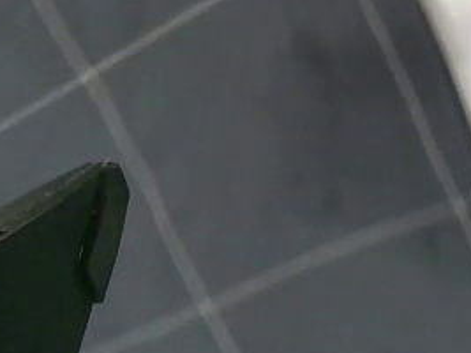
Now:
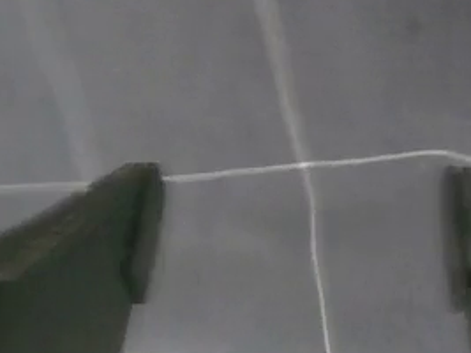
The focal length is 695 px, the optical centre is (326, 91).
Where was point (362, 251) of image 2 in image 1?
out of view
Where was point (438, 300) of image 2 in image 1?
out of view
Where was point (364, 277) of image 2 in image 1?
out of view
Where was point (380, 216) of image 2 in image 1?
out of view
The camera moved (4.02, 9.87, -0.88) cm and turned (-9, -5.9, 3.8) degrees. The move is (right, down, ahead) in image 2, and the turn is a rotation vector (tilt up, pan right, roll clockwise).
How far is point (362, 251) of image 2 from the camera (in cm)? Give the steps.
Match in image 1: out of view, so can't triangulate
Estimated depth ≈ 27.8 cm
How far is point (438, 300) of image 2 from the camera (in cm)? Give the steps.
Match in image 1: out of view, so can't triangulate
Estimated depth ≈ 27.4 cm
